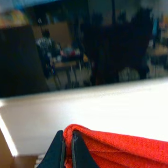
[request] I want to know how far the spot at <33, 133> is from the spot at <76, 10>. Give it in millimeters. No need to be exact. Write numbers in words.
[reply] Six hundred ninety-one millimetres.
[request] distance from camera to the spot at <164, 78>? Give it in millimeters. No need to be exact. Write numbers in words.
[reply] Seven hundred fifty-seven millimetres.
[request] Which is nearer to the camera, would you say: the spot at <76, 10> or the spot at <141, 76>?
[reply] The spot at <76, 10>.
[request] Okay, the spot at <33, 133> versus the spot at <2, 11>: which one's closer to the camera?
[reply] The spot at <2, 11>.
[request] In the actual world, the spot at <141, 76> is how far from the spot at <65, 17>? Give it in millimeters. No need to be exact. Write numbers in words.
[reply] Four hundred sixty-eight millimetres.
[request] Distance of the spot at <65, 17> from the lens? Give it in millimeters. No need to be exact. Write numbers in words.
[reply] Six hundred ninety-five millimetres.
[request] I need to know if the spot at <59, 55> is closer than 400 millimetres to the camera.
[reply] No.
